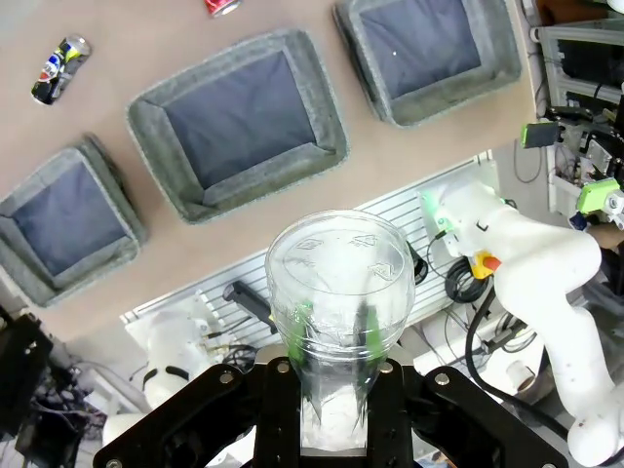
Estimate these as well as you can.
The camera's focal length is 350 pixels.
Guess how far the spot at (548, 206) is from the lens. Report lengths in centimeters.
Approximately 195.3 cm

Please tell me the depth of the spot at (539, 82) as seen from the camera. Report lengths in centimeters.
Approximately 153.0 cm

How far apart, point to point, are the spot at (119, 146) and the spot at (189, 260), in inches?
Approximately 9.7 in

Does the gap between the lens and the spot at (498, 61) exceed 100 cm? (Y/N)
N

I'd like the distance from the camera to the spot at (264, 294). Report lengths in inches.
Approximately 34.6 in

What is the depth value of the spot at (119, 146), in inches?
Approximately 20.1 in

